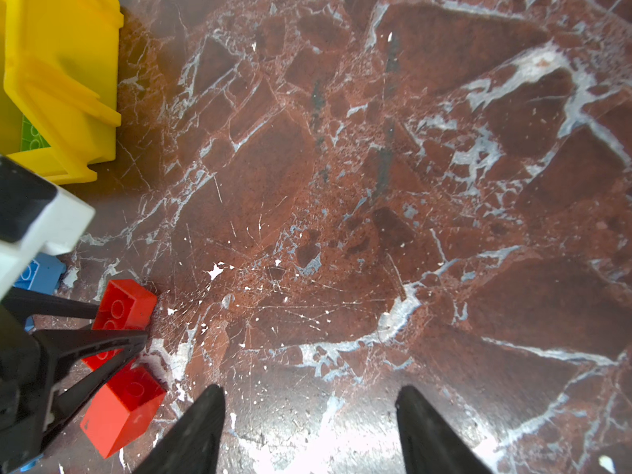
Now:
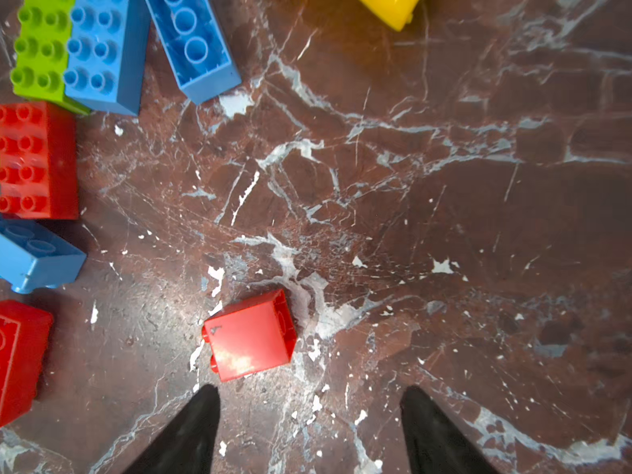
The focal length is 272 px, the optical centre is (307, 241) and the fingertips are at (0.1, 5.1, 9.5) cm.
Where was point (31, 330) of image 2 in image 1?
out of view
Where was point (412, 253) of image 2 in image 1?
[194, 278]
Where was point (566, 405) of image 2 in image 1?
[351, 295]
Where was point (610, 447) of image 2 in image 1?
[406, 300]
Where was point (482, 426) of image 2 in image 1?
[310, 360]
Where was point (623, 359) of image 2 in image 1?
[361, 230]
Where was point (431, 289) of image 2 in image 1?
[218, 291]
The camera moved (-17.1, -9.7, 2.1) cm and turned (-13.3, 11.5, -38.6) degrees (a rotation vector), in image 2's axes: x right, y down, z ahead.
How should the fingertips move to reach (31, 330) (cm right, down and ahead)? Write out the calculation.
Same point in image 1: out of view, so can't triangulate
Depth ≈ 16.7 cm
Right of the camera ≈ -17.0 cm
Down from the camera ≈ 5.1 cm
Offset = (right, down, depth) − fingertips = (-17.0, 5.1, 16.7) − (0.1, 5.1, 9.5) = (-17.1, 0.0, 7.2) cm
Between the fingers? no
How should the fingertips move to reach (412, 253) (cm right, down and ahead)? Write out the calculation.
Same point in image 1: (194, 278)
Lens distortion: small
Corrected for the turn = (194, 278) rotated by (13.3, -11.5, 38.6) degrees = (147, 110)
Shift in x = 147 − 412 = -265 px
Pixels from centre = 147 − 307 = -160 px
Depth = (focal length × move right − pixels from centre × move ahead) / shift = (272 × (-17.1) − (-160) × 2.1) / (-265) = (-4651.2 − (-336)) / (-265) = -4315.2 / (-265) = 16.3 cm
Right of the camera = (x − centre x) × depth / focal length = (412 − 307) × 16.3 / 272 = 6.3 cm
Down from the camera = (y − centre y) × depth / focal length = (253 − 241) × 16.3 / 272 = 0.7 cm
Offset = (right, down, depth) − fingertips = (6.3, 0.7, 16.3) − (0.1, 5.1, 9.5) = (6.2, -4.4, 6.8) cm
Between the fingers? no
